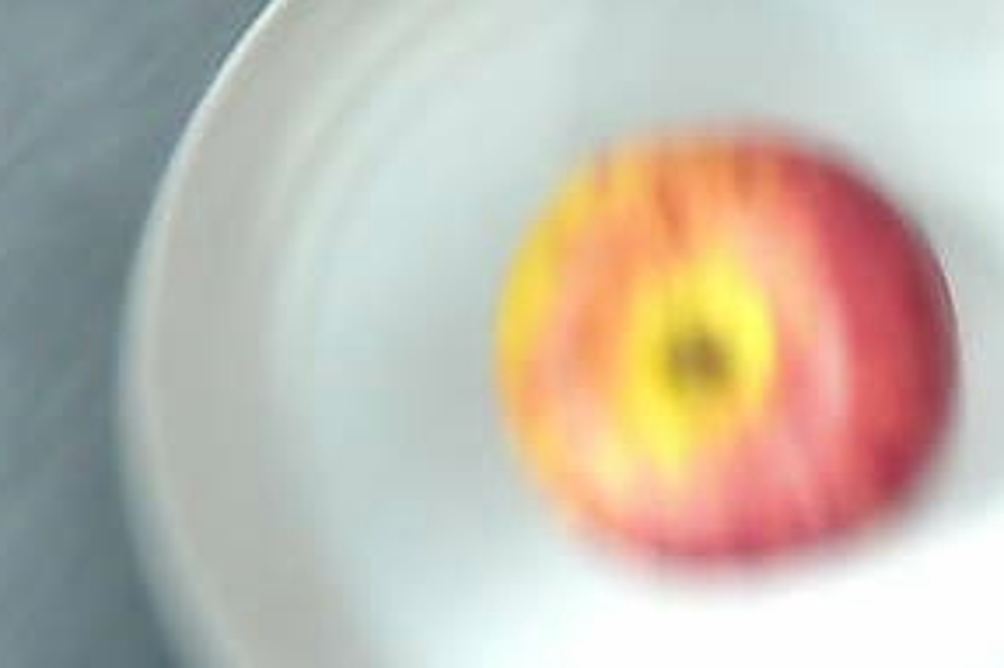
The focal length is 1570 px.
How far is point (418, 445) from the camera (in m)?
0.282
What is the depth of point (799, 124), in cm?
28.7
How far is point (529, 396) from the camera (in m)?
0.229
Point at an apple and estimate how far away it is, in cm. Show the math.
Position in the image: (725, 323)
Endpoints: (498, 346), (953, 346)
Size in pixels = 953 - 498 = 455 px
True size ≈ 6.6 cm
Depth = focal length * true size / size in pixels = 1570 * 6.6 / 455 = 22.8 cm
